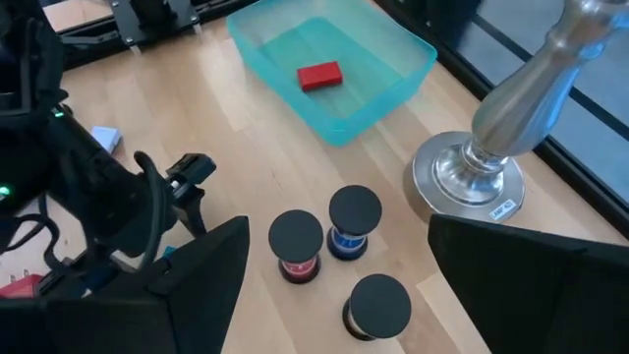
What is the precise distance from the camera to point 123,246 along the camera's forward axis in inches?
10.12

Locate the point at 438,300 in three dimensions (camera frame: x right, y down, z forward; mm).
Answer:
(132, 131, 335)

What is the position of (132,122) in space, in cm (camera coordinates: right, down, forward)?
(-26.1, -7.7, 45.7)

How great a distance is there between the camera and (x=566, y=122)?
1463mm

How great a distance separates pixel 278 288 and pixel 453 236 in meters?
0.284

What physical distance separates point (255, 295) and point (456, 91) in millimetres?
395

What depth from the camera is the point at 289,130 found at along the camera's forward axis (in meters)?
0.445

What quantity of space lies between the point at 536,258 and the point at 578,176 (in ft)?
1.383

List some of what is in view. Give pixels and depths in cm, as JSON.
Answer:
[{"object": "dark-capped cylinders", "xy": [297, 238], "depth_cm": 26.9}]

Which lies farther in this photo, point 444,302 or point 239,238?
point 444,302

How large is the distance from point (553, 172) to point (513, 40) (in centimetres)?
170.7

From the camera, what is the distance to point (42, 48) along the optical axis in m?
0.214

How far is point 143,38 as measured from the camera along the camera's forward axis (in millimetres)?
507

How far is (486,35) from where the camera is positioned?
1758mm

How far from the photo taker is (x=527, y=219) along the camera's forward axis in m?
0.376

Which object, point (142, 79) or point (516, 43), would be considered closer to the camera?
point (142, 79)

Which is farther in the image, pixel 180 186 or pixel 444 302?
pixel 444 302

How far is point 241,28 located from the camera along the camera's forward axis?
484 millimetres
